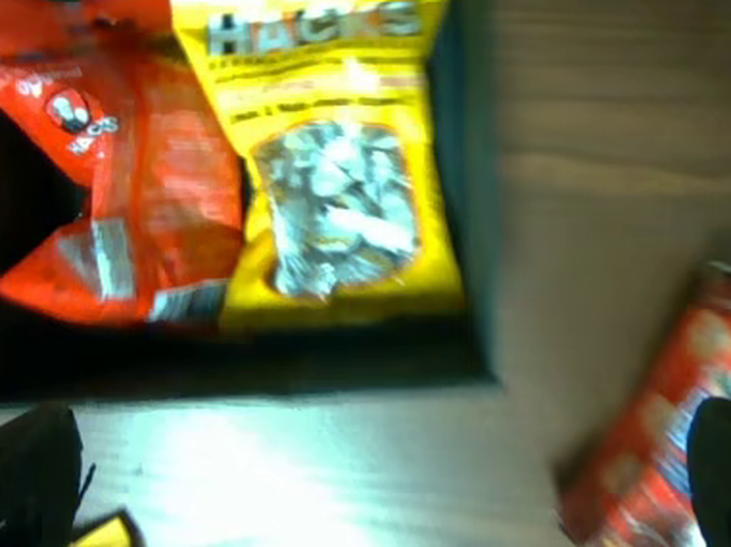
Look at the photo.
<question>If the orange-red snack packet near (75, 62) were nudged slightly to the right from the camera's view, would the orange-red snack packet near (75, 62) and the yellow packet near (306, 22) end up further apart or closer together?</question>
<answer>closer together</answer>
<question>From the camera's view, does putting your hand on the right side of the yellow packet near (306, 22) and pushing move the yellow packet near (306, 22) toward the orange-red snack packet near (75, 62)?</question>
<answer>yes</answer>
